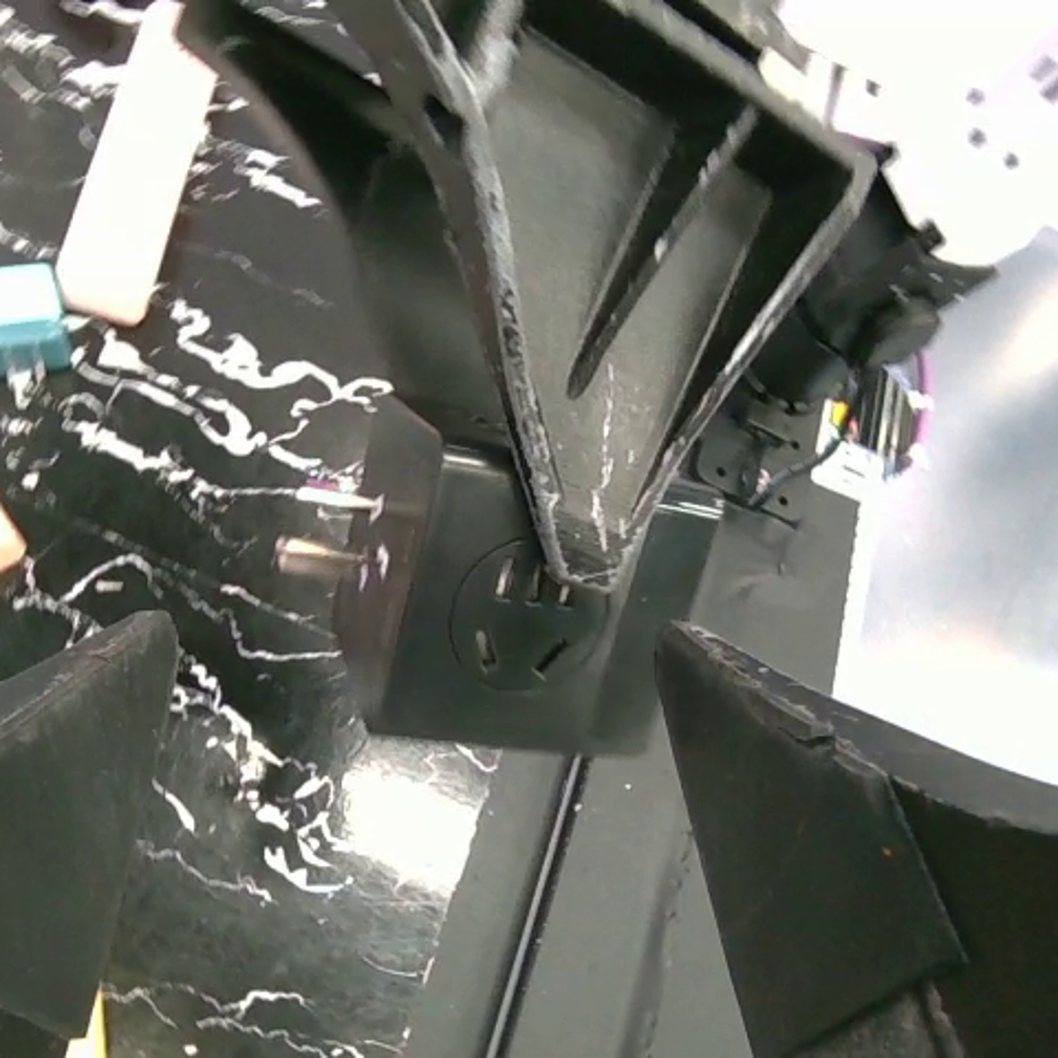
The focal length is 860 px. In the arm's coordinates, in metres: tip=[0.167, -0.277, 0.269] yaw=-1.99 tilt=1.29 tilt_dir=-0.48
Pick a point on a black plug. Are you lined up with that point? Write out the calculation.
Black plug: pixel (494, 596)
Spot straight below the gripper: (412, 655)
Offset right in the picture ≈ 0.013 m
Offset up in the picture ≈ 0.010 m
Picture right, in the arm's axes = (cos(yaw), sin(yaw)) = (cos(-1.99), sin(-1.99)) = (-0.407, -0.913)
Picture up, in the arm's axes = (-sin(yaw), cos(yaw)) = (0.913, -0.407)
Move = offset right · picture right + offset up · picture up = 0.013 · (-0.407, -0.913) + 0.010 · (0.913, -0.407) = (0.004, -0.016) m
Goal = tip + move = (0.167, -0.277) + (0.004, -0.016) = (0.171, -0.293) m
Distance to move = √(0.004² + (-0.016)²) = 0.016 m
Lined up (within 0.02 m)? 0.016 < 0.02, so yes
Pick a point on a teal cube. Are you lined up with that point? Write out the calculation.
Teal cube: pixel (12, 316)
Spot straight below the gripper: (412, 655)
Offset right in the picture ≈ -0.153 m
Offset up in the picture ≈ 0.216 m
Picture right, in the arm's axes = (cos(yaw), sin(yaw)) = (cos(-1.99), sin(-1.99)) = (-0.407, -0.913)
Picture up, in the arm's axes = (-sin(yaw), cos(yaw)) = (0.913, -0.407)
Move = offset right · picture right + offset up · picture up = -0.153 · (-0.407, -0.913) + 0.216 · (0.913, -0.407) = (0.259, 0.052) m
Goal = tip + move = (0.167, -0.277) + (0.259, 0.052) = (0.426, -0.225) m
Distance to move = √(0.259² + 0.052²) = 0.264 m
Lined up (within 0.02 m)? 0.264 ≥ 0.02, so no
